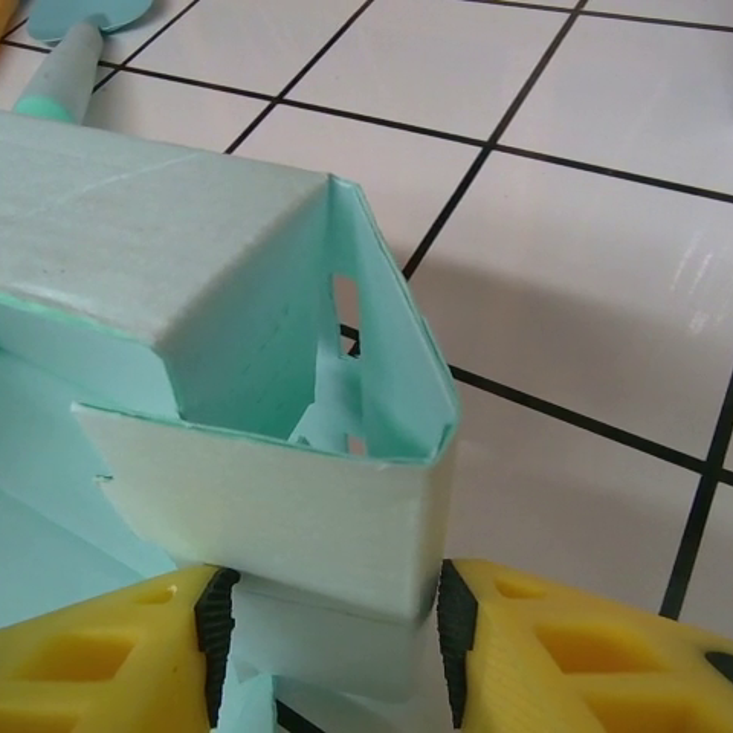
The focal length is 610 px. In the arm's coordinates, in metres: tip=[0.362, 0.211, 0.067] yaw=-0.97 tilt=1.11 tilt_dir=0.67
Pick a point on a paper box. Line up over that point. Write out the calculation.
Paper box: pixel (89, 313)
Spot straight below the gripper: (335, 595)
Offset right in the picture ≈ -0.021 m
Offset up in the picture ≈ 0.018 m
Picture right, in the arm's axes = (cos(yaw), sin(yaw)) = (cos(-0.97), sin(-0.97)) = (0.565, -0.825)
Picture up, in the arm's axes = (-sin(yaw), cos(yaw)) = (0.825, 0.565)
Move = offset right × picture right + offset up × picture up = -0.021 × (0.565, -0.825) + 0.018 × (0.825, 0.565) = (0.003, 0.027) m
Target = tip + move = (0.362, 0.211) + (0.003, 0.027) = (0.365, 0.238) m
Distance to move = √(0.003² + 0.027²) = 0.027 m
Lined up before the move (within 0.02 m)? 0.027 ≥ 0.02, so no
